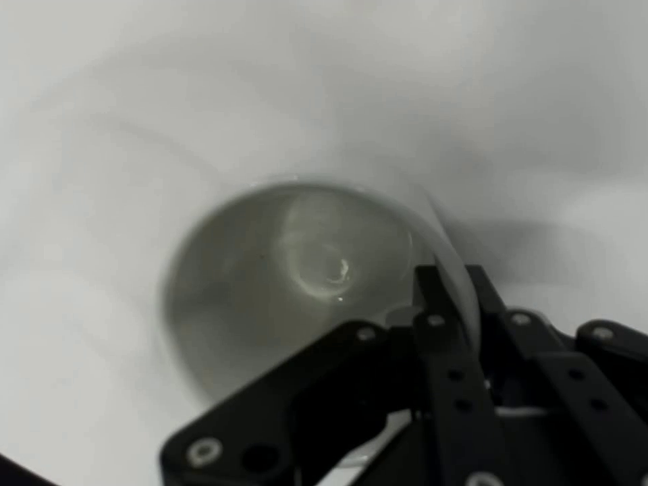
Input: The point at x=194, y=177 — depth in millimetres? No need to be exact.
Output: Close to 233 mm.
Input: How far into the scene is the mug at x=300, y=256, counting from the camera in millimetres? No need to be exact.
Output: Depth: 213 mm.
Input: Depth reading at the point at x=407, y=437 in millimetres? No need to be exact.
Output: The depth is 89 mm.
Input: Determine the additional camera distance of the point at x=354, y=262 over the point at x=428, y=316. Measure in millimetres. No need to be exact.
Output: The point at x=354, y=262 sits 84 mm further back.
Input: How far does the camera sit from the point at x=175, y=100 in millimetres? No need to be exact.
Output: 224 mm or so.
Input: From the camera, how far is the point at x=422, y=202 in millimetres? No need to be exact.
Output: That's 207 mm.
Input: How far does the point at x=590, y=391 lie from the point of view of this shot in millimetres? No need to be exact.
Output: The camera is 90 mm from the point at x=590, y=391.
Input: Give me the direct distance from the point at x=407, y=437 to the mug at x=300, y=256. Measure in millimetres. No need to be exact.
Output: It comes to 130 mm.
